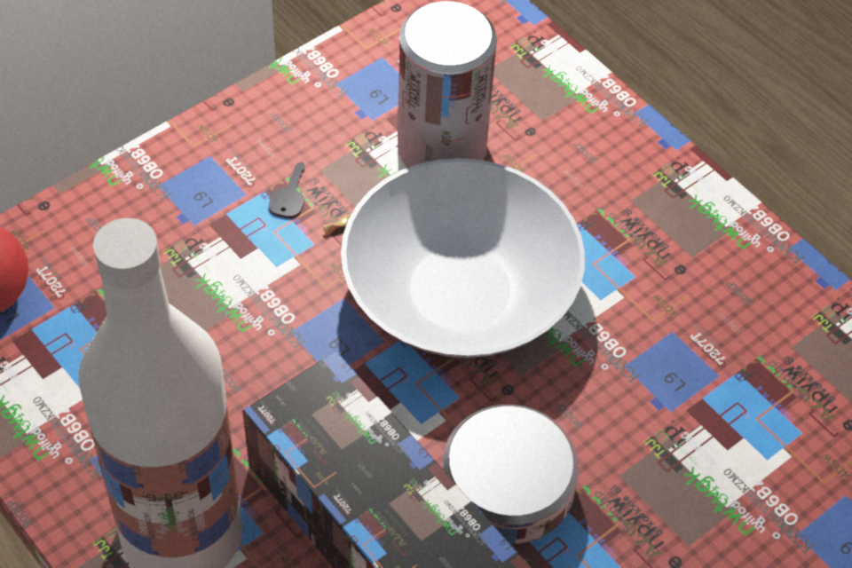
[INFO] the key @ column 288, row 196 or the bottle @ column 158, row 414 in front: The bottle
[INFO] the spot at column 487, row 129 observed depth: 119.5 centimeters
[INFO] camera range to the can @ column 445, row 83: 112.1 centimeters
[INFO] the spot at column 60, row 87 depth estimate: 162.0 centimeters
